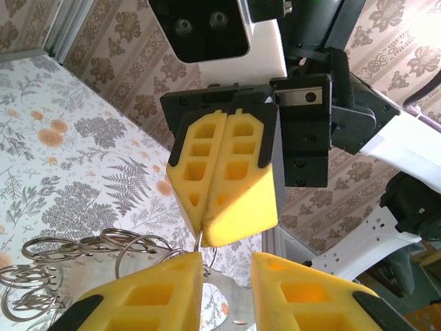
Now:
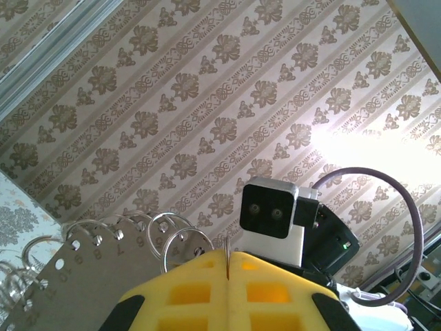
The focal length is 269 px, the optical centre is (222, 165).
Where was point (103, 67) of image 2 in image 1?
out of view
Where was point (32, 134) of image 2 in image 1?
[104, 47]
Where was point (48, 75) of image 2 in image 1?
out of view
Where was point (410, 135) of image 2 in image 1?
out of view
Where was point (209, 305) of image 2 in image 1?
on the gripper
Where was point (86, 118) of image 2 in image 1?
[148, 23]
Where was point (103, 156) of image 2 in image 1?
[170, 62]
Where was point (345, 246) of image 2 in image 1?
moved
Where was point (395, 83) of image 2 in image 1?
out of view
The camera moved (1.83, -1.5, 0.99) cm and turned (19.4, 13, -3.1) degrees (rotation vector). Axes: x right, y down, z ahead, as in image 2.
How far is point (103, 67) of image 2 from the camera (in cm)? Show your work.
In image 1: out of view, so can't triangulate
Depth by eye ≈ 62.9 cm
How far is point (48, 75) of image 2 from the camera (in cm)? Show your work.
In image 1: out of view, so can't triangulate
Depth by eye ≈ 62.3 cm
